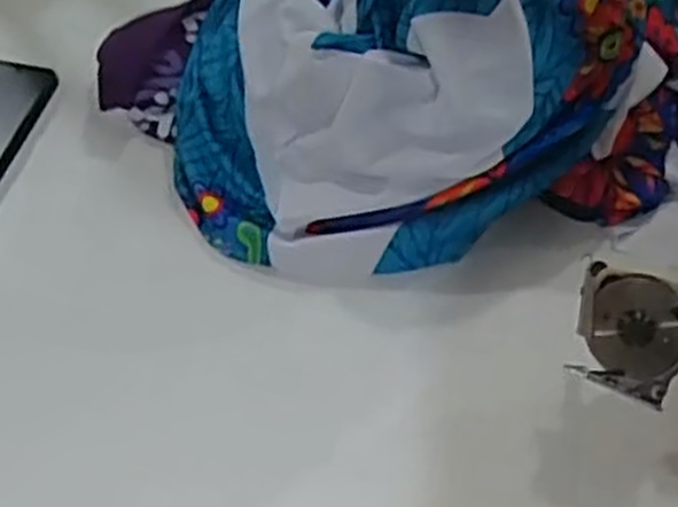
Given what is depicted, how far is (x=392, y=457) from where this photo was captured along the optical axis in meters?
0.651

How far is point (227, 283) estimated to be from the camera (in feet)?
2.411

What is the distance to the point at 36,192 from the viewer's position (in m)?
0.825

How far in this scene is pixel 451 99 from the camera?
0.644 metres

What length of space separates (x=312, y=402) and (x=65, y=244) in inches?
10.49

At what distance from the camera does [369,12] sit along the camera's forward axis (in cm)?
68.3

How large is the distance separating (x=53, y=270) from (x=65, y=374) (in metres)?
0.101

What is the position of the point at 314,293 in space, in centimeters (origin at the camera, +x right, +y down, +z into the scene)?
(-1.8, 3.0, 71.8)

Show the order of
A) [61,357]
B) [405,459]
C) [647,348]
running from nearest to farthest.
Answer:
[647,348] → [405,459] → [61,357]

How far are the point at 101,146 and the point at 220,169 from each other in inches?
5.49

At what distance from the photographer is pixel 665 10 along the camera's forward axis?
0.663 metres

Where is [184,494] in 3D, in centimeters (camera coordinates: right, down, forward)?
(-10.7, 16.7, 66.3)

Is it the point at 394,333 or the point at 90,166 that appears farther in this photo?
the point at 90,166

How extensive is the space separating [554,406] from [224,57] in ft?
1.286

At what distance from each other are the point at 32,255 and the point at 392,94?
34.0cm

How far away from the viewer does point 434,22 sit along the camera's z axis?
2.061 feet

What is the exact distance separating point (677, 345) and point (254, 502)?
12.13 inches

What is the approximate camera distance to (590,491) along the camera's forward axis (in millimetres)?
614

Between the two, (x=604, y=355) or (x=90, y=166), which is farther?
(x=90, y=166)

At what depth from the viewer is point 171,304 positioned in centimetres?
73.1

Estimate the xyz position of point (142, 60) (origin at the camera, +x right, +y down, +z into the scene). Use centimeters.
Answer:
(-17.7, -17.5, 83.0)

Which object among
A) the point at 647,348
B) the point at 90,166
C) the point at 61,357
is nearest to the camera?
the point at 647,348
